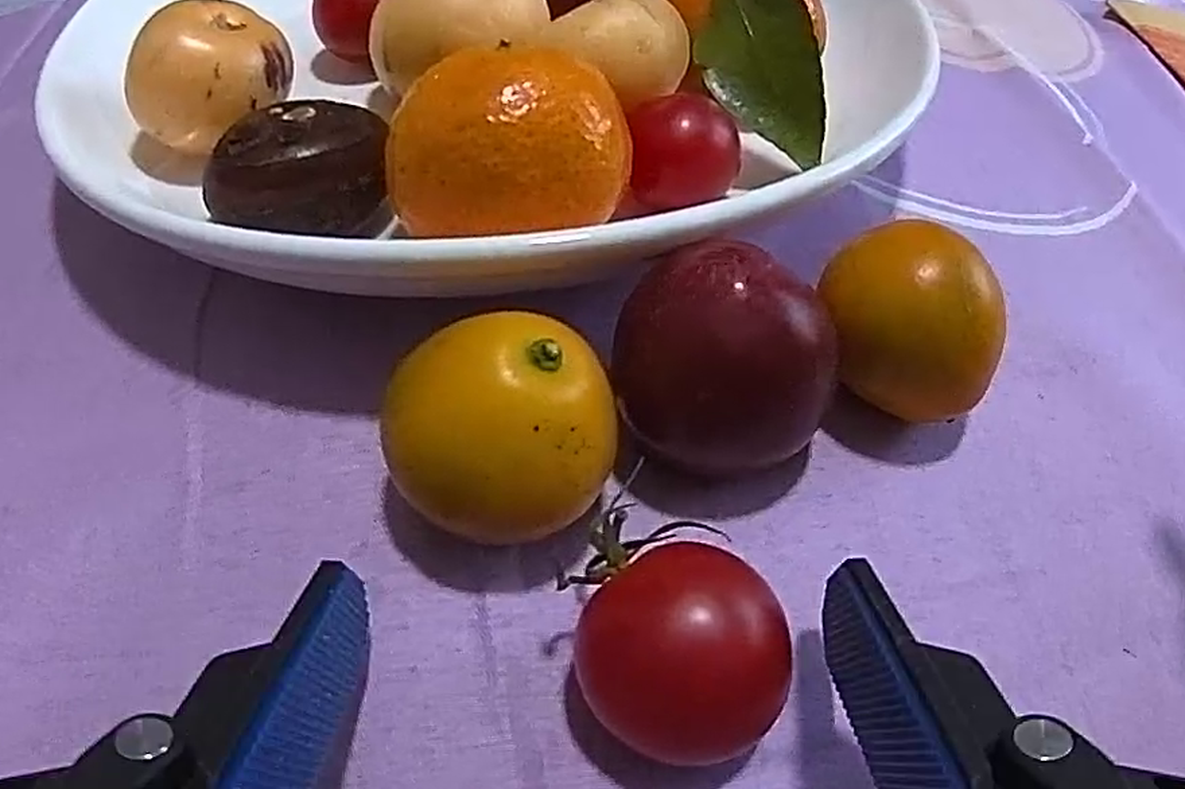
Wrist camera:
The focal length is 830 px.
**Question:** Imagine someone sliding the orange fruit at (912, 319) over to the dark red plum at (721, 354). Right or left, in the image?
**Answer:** Left

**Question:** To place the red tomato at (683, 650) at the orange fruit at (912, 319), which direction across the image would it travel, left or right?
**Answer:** Right

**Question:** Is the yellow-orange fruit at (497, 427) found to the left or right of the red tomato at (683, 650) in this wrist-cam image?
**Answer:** Left

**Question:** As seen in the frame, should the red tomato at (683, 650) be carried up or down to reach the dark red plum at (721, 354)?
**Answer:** Up

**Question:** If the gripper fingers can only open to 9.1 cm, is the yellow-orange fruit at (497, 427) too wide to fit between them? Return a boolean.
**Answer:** False

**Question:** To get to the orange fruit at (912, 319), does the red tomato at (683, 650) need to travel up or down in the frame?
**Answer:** Up

